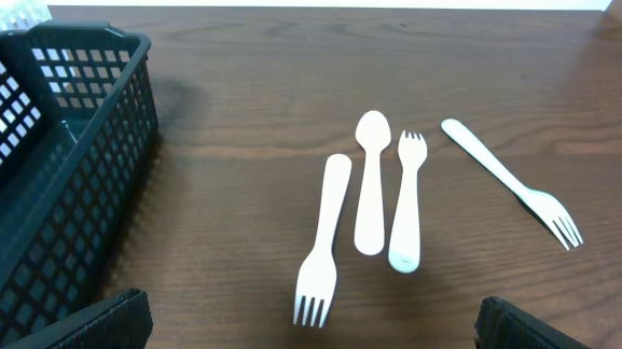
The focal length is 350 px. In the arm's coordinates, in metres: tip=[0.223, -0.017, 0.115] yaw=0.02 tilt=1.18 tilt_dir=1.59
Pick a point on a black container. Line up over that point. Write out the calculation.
Black container: pixel (63, 122)
Going straight down, the gripper lands: below the image
Gap right in the image ~ -0.239 m
Gap up in the image ~ 0.235 m
Image right, in the arm's axes = (cos(yaw), sin(yaw)) = (cos(0.02), sin(0.02)) = (1.000, 0.020)
Image up, in the arm's axes = (-sin(yaw), cos(yaw)) = (-0.020, 1.000)
Move = gap right * image right + gap up * image up = -0.239 * (1.000, 0.020) + 0.235 * (-0.020, 1.000) = (-0.244, 0.230) m
New position = tip + move = (0.223, -0.017) + (-0.244, 0.230) = (-0.021, 0.213) m
Distance to move = sqrt((-0.244)**2 + 0.230**2) = 0.335 m
Lined up before the move (within 0.02 m)? 0.335 >= 0.02, so no
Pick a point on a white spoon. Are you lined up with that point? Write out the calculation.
White spoon: pixel (372, 135)
Going straight down, the gripper lands: below the image
Gap right in the image ~ 0.058 m
Gap up in the image ~ 0.233 m
Image right, in the arm's axes = (cos(yaw), sin(yaw)) = (cos(0.02), sin(0.02)) = (1.000, 0.020)
Image up, in the arm's axes = (-sin(yaw), cos(yaw)) = (-0.020, 1.000)
Move = gap right * image right + gap up * image up = 0.058 * (1.000, 0.020) + 0.233 * (-0.020, 1.000) = (0.053, 0.234) m
New position = tip + move = (0.223, -0.017) + (0.053, 0.234) = (0.276, 0.217) m
Distance to move = sqrt(0.053**2 + 0.234**2) = 0.240 m
Lined up (within 0.02 m)? 0.240 >= 0.02, so no
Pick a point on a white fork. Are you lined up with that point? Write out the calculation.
White fork: pixel (413, 150)
Going straight down, the gripper lands: below the image
Gap right in the image ~ 0.094 m
Gap up in the image ~ 0.214 m
Image right, in the arm's axes = (cos(yaw), sin(yaw)) = (cos(0.02), sin(0.02)) = (1.000, 0.020)
Image up, in the arm's axes = (-sin(yaw), cos(yaw)) = (-0.020, 1.000)
Move = gap right * image right + gap up * image up = 0.094 * (1.000, 0.020) + 0.214 * (-0.020, 1.000) = (0.090, 0.216) m
New position = tip + move = (0.223, -0.017) + (0.090, 0.216) = (0.313, 0.199) m
Distance to move = sqrt(0.090**2 + 0.216**2) = 0.234 m
Lined up (within 0.02 m)? 0.234 >= 0.02, so no
